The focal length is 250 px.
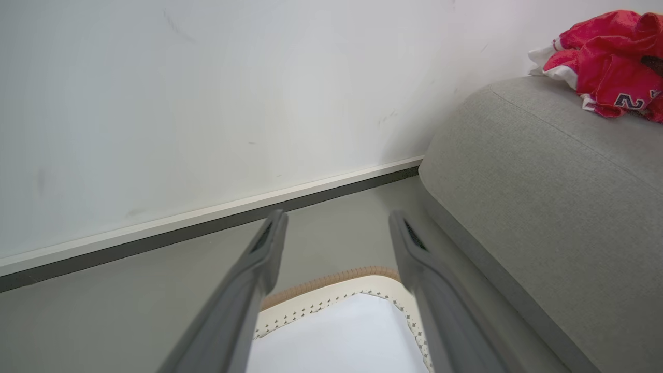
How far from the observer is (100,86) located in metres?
0.284

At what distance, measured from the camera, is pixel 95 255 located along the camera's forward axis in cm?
41.8

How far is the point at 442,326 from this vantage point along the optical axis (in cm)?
6.1

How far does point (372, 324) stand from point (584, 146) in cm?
38.3

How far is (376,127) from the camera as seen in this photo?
0.555m

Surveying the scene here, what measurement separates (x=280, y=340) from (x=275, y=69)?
1.246 ft

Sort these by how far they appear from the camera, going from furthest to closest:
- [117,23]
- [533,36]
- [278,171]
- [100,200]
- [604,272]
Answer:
[533,36]
[278,171]
[100,200]
[604,272]
[117,23]

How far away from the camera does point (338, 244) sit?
54.3cm

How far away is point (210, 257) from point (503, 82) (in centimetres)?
63.4

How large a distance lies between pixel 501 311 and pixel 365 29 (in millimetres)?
564

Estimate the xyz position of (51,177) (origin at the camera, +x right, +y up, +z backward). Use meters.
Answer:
(-0.377, 0.026, -0.318)

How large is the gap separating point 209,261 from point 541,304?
57.3 centimetres

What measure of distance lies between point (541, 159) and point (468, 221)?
16.2cm

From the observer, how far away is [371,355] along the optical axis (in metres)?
0.335

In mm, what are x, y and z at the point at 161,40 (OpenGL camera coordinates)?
(-199, 183, -284)

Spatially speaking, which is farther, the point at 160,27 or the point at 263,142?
the point at 263,142

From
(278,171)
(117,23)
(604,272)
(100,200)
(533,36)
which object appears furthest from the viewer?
(533,36)

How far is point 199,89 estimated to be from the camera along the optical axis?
1.113 feet

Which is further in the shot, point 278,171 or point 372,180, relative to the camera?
point 372,180

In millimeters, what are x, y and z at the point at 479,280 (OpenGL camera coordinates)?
(306, -174, -517)

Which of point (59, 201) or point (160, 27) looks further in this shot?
point (59, 201)

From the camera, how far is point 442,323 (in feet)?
0.200

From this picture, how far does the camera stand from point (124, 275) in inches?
16.67
